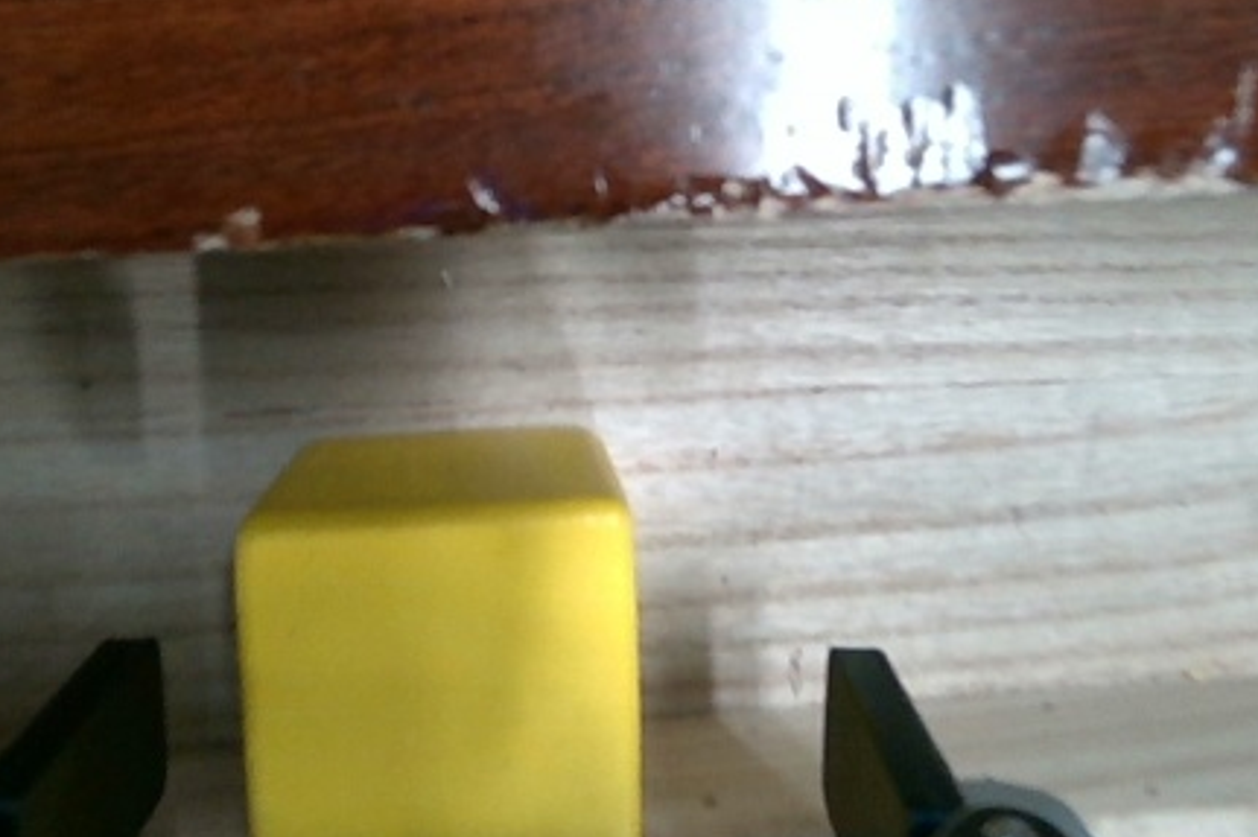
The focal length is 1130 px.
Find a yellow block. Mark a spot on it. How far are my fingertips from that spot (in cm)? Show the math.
Where the fingertips would meet: at (505, 675), depth ≈ 16.4 cm
Yellow block: at (433, 581), depth ≈ 13.8 cm
Ahead = object depth - fingertip depth = 13.8 - 16.4 = -2.6 cm
Right of the fingertips ≈ -0.7 cm
Down from the fingertips ≈ -2.1 cm
Distance = √(ahead² + right² + down²) = √((-2.6)² + (-0.7)² + (-2.1)²) = 3.4 cm
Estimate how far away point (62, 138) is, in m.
0.096
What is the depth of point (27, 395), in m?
0.181
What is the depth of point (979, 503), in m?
0.194
